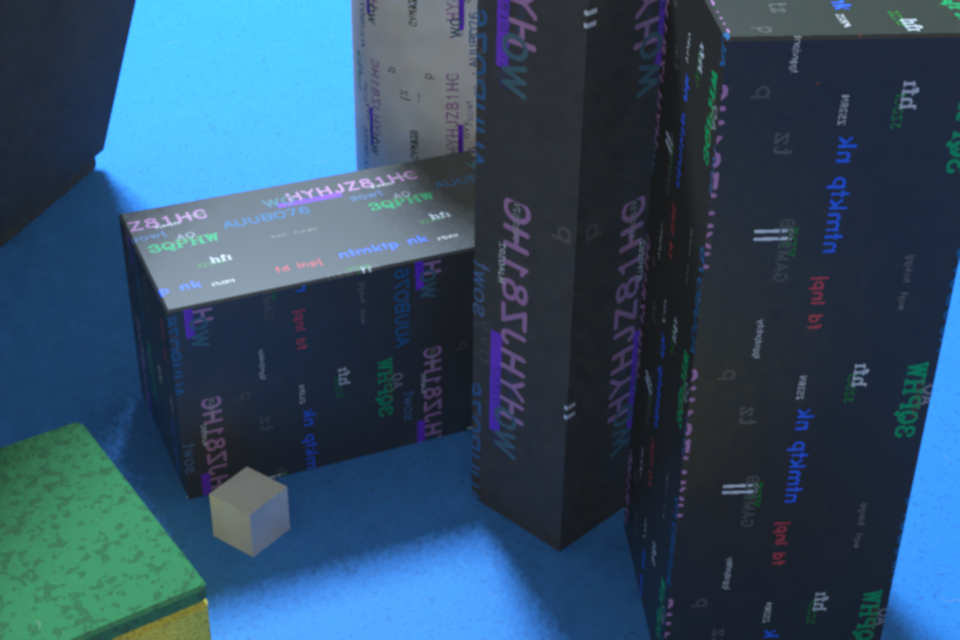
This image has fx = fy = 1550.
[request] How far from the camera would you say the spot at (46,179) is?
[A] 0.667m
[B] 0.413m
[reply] [A]
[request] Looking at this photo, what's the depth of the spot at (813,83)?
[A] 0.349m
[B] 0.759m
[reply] [A]
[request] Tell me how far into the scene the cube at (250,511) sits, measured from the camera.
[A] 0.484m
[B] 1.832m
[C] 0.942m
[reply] [A]
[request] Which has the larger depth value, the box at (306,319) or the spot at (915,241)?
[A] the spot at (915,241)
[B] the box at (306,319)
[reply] [B]
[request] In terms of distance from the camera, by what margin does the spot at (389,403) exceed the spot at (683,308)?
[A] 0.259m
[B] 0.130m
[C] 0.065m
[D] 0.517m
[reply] [B]
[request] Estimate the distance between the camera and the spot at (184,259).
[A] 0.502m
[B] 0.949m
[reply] [A]
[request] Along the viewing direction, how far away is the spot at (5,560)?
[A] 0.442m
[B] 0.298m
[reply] [A]
